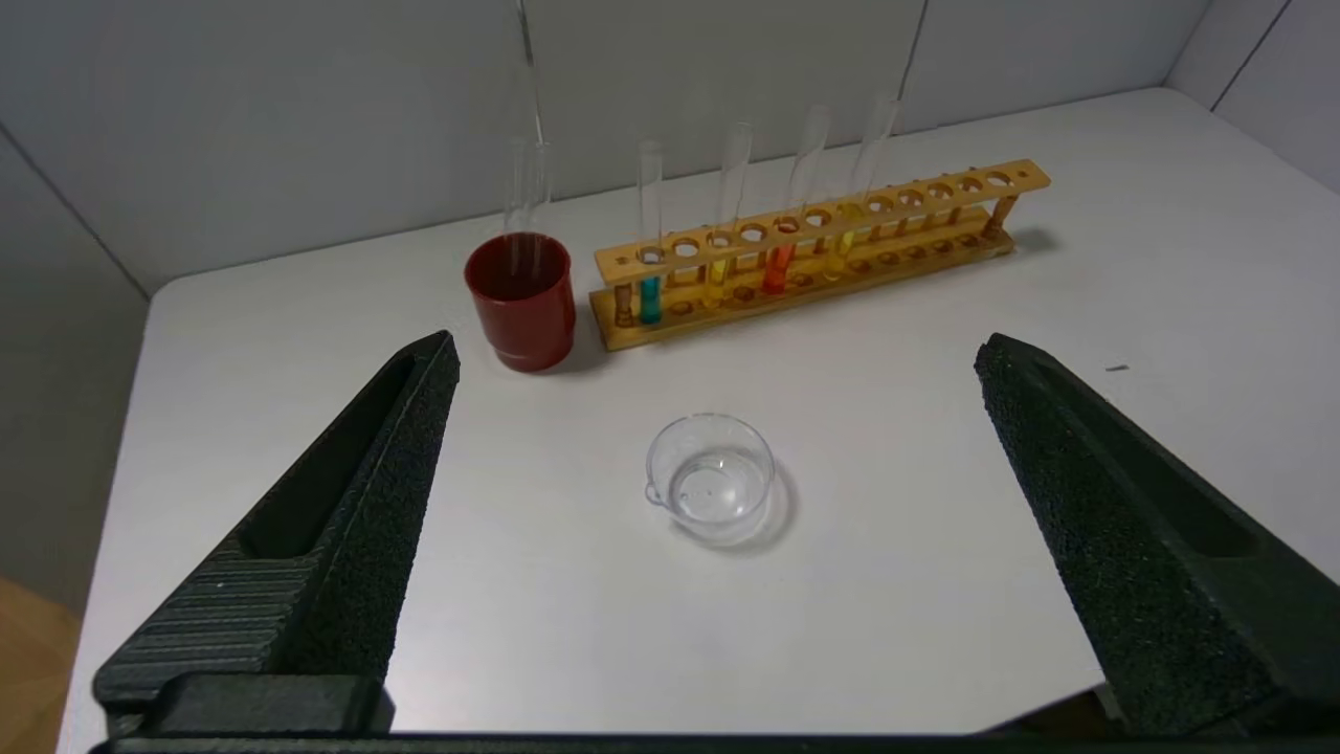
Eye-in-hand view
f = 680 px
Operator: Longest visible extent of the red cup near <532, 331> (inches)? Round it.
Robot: 4 in
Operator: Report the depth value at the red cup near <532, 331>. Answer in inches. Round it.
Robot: 21 in
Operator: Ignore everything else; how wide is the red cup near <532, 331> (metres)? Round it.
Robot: 0.07 m
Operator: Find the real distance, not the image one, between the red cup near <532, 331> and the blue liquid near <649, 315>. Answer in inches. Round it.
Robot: 4 in
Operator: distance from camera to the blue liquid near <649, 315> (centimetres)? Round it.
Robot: 57 cm
